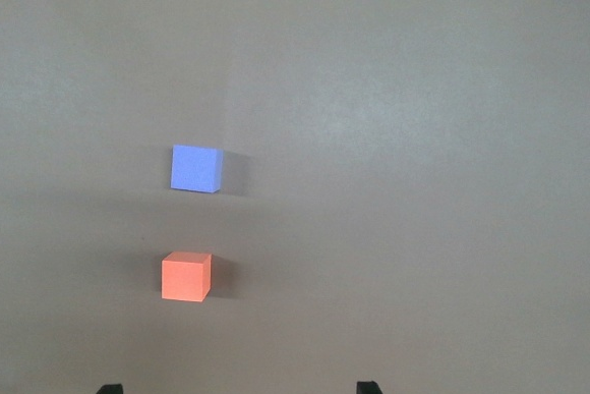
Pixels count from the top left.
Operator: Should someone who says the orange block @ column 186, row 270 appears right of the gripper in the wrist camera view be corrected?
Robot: yes
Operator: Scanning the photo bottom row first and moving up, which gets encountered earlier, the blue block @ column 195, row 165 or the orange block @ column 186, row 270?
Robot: the orange block
